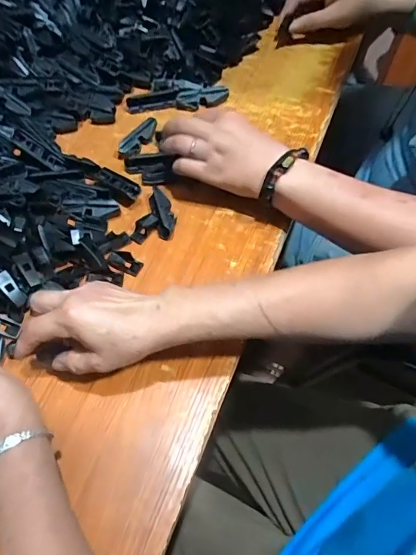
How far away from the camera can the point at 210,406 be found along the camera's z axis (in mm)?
386

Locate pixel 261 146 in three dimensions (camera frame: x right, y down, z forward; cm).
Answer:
(5.4, -13.9, 48.1)

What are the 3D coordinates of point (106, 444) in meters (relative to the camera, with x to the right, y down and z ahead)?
(-0.094, 0.156, 0.358)

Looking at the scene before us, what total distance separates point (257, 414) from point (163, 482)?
208 mm

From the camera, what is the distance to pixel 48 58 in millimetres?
616

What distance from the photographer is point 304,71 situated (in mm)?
677

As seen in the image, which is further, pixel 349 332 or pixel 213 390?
pixel 213 390

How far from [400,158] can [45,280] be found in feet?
1.56

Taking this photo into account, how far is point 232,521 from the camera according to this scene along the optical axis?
0.45m

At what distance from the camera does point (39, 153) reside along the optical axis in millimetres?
525

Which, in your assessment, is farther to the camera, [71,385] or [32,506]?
[71,385]

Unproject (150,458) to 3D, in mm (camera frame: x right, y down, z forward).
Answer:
(-52, 165, 353)

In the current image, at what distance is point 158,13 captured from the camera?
0.67 m

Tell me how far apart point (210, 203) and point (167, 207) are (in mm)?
59

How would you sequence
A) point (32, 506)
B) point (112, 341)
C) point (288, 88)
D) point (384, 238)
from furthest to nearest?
point (288, 88) → point (384, 238) → point (112, 341) → point (32, 506)

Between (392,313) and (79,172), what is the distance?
0.40 meters

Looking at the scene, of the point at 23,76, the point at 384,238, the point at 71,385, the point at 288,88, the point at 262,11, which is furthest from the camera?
the point at 262,11

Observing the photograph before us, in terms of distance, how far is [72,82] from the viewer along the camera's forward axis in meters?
0.61

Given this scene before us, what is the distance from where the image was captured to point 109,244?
476 mm

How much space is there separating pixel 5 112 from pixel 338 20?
50.6 centimetres

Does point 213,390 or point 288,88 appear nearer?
point 213,390

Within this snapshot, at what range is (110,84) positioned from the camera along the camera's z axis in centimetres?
62.3

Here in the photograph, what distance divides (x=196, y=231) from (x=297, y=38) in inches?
15.96
